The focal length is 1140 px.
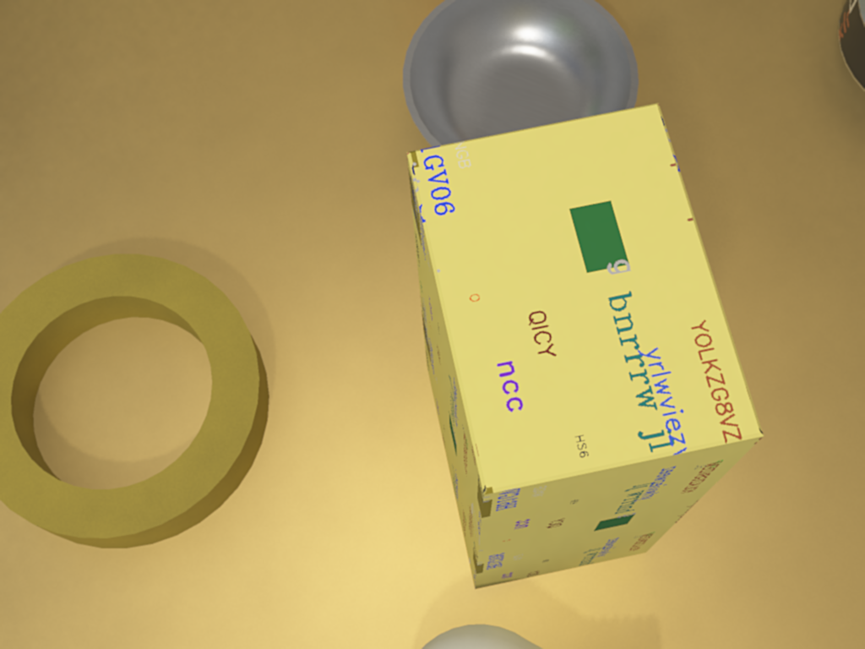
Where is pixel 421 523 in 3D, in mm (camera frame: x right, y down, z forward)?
(-4, 76, 433)

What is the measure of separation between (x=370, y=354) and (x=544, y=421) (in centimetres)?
20.1

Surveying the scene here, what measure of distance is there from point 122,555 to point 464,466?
176mm

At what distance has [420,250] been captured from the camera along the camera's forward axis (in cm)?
32.0

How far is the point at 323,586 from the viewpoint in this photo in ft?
1.396

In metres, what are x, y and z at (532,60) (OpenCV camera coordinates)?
(0.044, -0.115, 0.496)

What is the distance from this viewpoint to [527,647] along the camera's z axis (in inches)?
14.85

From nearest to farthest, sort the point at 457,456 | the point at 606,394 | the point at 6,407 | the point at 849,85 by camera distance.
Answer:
the point at 606,394, the point at 457,456, the point at 6,407, the point at 849,85

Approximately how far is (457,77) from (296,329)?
131 millimetres

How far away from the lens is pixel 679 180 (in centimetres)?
28.2

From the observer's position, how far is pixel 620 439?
26.0 centimetres

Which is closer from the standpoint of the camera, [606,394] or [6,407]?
[606,394]

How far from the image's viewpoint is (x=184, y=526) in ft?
1.403

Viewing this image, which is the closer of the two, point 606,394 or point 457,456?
point 606,394

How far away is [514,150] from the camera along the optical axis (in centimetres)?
28.6

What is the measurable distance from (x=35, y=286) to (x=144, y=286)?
0.043m

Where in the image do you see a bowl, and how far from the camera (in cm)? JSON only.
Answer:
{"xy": [515, 67], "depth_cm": 49.5}

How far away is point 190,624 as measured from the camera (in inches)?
16.61
